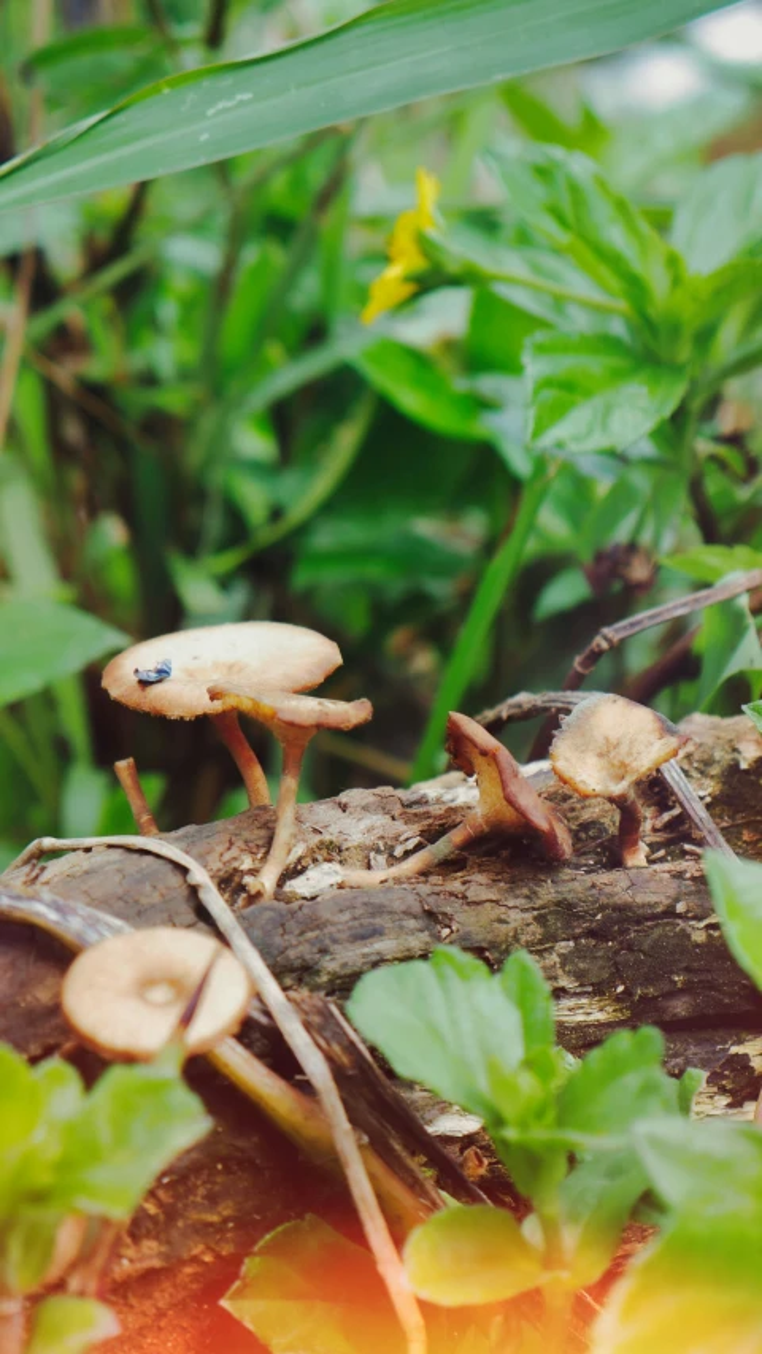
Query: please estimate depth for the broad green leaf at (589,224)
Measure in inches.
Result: 7.8
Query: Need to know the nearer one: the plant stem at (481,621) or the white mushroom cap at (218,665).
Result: white mushroom cap
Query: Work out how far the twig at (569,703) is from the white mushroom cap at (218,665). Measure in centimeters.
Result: 4.7
